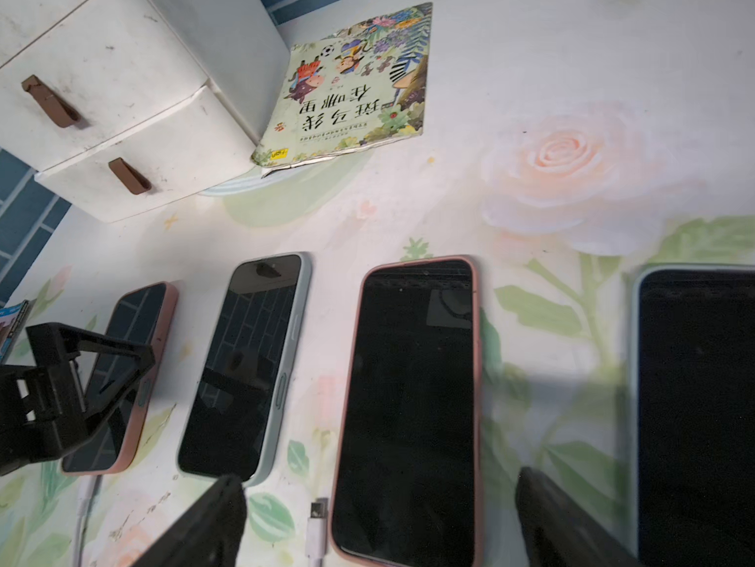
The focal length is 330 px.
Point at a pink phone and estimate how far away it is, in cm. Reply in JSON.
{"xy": [405, 414], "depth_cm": 17.4}
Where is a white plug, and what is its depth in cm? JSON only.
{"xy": [318, 512], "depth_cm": 17.8}
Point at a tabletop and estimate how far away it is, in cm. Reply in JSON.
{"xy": [610, 66], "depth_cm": 22.7}
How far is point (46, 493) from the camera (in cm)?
27.2
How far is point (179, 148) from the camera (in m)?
0.328
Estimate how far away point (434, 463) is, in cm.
15.9
